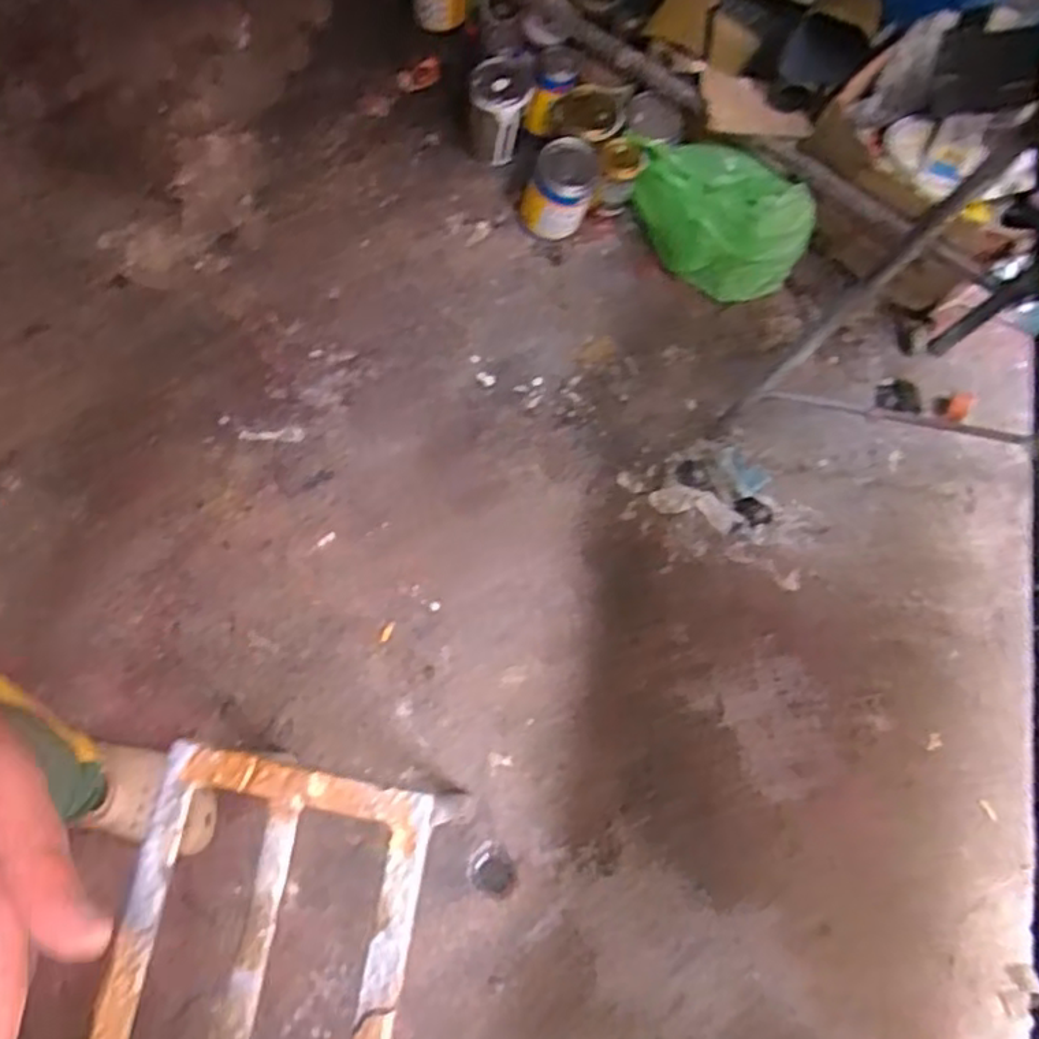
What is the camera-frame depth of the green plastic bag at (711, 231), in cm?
137.0
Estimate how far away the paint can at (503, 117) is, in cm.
142.1
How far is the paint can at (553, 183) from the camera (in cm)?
140.7
